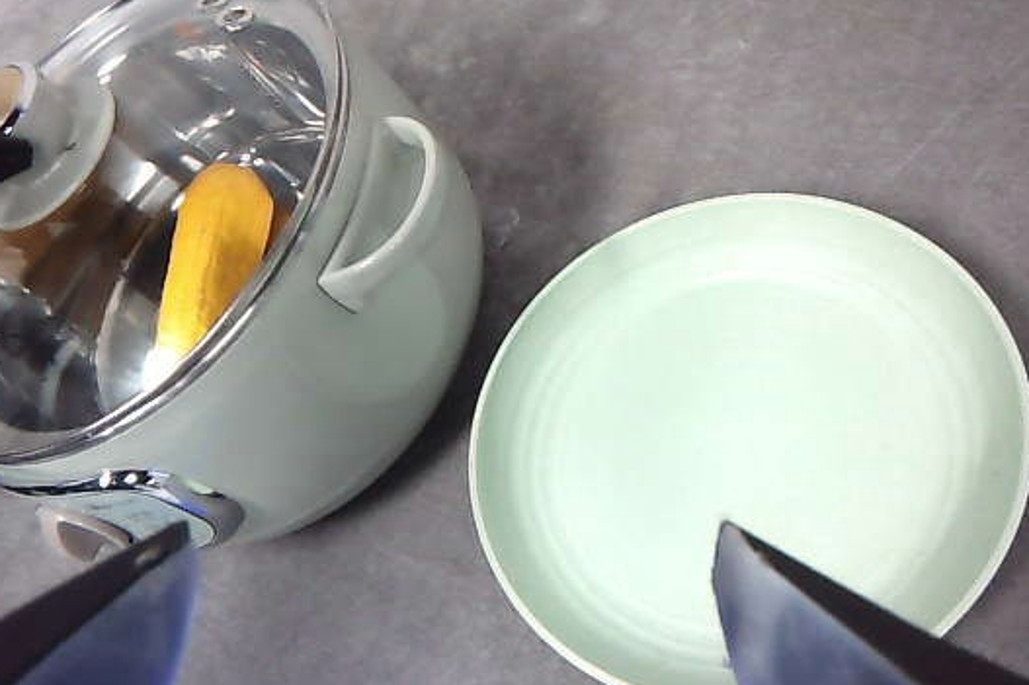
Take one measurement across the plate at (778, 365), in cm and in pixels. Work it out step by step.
True size ≈ 19.9 cm
Edge pixels: (485, 549), (1012, 339)
Size in pixels = sqrt((1012 - 485)^2 + (549 - 339)^2) = 567 px
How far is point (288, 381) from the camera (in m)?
0.329
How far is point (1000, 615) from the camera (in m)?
0.283
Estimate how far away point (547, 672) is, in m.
0.346
